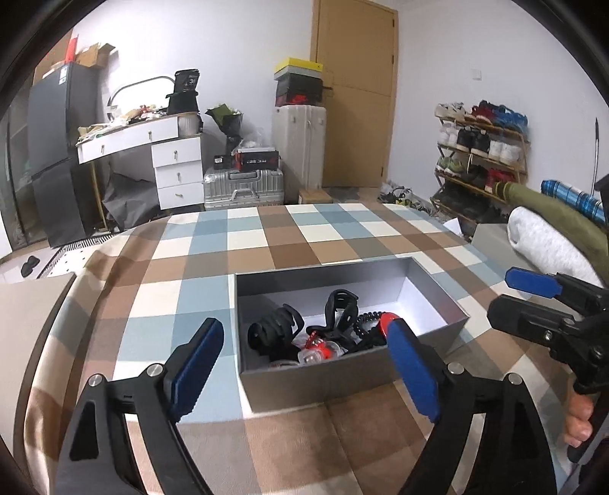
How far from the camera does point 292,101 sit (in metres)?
1.347

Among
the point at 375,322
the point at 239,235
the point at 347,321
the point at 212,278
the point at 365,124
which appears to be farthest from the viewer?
the point at 365,124

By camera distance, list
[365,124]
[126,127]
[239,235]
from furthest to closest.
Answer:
[365,124]
[126,127]
[239,235]

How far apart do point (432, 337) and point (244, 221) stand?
380 mm

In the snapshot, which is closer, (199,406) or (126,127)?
(199,406)

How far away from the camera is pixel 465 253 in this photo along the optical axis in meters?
0.391

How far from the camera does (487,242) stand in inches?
14.94

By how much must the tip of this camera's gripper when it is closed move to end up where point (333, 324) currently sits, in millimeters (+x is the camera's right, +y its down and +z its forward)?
(25, 21, 67)

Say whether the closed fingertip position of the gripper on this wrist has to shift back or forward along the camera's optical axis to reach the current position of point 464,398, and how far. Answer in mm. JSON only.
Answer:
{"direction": "back", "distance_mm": 80}

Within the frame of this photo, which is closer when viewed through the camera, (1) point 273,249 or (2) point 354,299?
(2) point 354,299

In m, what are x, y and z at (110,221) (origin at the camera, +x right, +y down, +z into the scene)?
(-1.459, -0.296, 1.301)

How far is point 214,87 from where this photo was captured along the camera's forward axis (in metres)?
1.373

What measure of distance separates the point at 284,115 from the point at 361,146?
3.330 ft

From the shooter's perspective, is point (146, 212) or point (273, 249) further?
point (146, 212)

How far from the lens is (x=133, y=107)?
46.33 inches

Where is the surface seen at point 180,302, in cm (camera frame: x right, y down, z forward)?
(-14.6, 5.0, 24.5)

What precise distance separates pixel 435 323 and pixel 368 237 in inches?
9.38

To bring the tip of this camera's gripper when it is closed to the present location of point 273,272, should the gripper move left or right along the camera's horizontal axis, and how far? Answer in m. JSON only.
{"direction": "left", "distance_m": 0.026}

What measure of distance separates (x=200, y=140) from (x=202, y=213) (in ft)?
3.645

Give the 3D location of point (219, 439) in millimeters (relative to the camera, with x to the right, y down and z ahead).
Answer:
(-63, 132, 126)

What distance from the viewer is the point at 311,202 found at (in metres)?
1.376

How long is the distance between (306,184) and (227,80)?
43.63 inches

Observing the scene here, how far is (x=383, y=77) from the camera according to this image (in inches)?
66.43

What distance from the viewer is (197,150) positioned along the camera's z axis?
1.275 metres

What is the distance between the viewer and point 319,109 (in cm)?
131.9

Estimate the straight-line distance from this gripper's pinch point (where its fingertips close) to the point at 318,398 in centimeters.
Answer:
7.3

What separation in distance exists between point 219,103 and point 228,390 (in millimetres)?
1964
